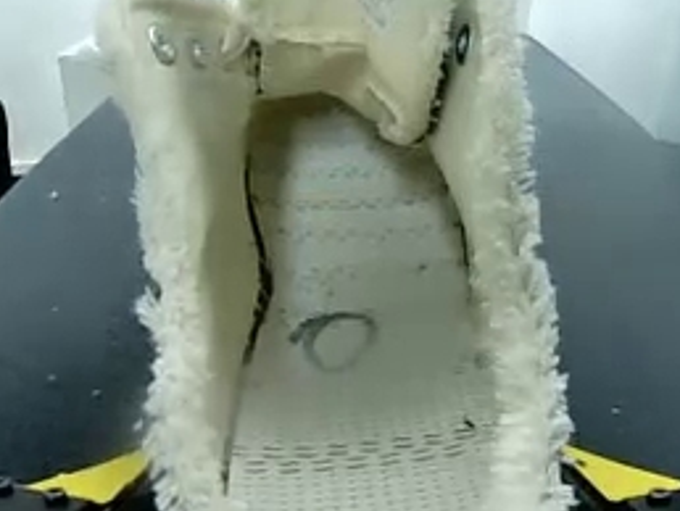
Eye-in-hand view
Tell me which of pixel (420,422) and pixel (383,333) sits nearer to the lens. -> pixel (420,422)
Need the closer of pixel (441,225) and the shoe at (346,401) to the camera. -> shoe at (346,401)
How far does the shoe at (346,401) sit from pixel (138,17)? [centimetres] A rough figure will do. Just the number. -> 10
Determine the distance from pixel (541,409) to pixel (660,301). [centimetres] A rough figure will do. Just the number. -> 14
What's the z-distance of pixel (660,301) from the camera? [centimetres] A rough figure will do. Just the number. -> 19
How far is pixel (541,409) from where the picture was taken? [centimetres] A rough figure will do. Just the number. -> 8
At what distance from the camera does pixel (633,212) appear? [centimetres] A rough figure will do. Just the number. -> 25
From the camera, how far is pixel (138,17)? [centimetres] A rough figure will do. Just the number. -> 12
